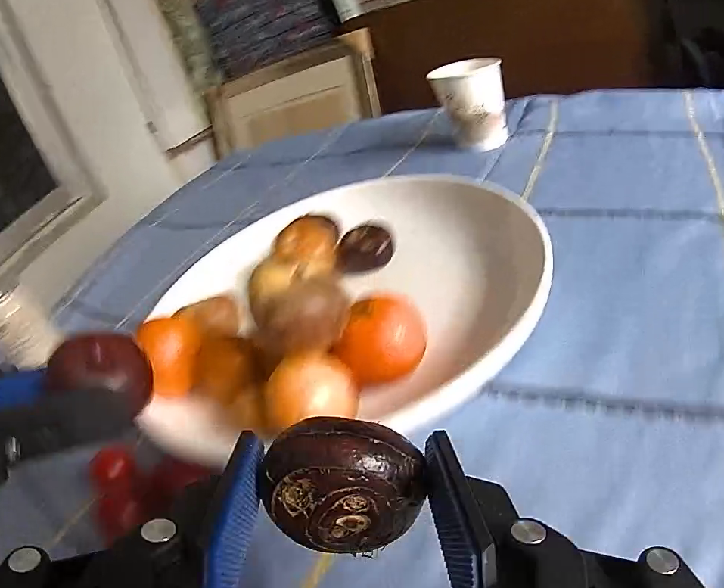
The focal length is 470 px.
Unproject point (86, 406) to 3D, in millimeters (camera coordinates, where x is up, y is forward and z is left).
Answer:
(-33, 123, 85)

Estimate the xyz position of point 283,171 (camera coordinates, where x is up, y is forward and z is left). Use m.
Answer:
(0.165, 0.603, 0.104)

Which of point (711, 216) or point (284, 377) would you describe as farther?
point (711, 216)

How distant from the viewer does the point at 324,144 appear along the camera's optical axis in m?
0.625

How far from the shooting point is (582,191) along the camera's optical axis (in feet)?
1.071

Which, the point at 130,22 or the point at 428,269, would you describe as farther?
the point at 130,22

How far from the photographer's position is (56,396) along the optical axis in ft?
0.384

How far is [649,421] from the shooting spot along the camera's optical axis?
165mm

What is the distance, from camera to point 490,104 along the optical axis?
0.422 metres

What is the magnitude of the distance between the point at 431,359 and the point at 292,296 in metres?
0.085

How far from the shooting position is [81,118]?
1.238 meters

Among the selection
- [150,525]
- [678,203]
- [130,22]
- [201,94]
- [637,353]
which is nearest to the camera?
[150,525]

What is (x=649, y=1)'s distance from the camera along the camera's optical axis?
0.815m

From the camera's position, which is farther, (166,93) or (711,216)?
(166,93)

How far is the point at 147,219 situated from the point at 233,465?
61.4cm

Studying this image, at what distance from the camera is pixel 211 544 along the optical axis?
0.073m

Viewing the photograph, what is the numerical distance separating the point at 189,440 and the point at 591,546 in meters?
0.175

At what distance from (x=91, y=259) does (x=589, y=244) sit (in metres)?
1.454

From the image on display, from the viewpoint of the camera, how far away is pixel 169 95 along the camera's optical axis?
1.482 metres

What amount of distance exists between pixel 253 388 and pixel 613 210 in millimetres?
265

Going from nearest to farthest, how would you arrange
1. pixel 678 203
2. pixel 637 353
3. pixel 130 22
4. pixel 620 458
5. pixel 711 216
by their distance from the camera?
pixel 620 458, pixel 637 353, pixel 711 216, pixel 678 203, pixel 130 22

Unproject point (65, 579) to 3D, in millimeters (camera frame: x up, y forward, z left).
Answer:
(-52, 61, 55)

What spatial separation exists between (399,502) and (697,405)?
14.9 cm
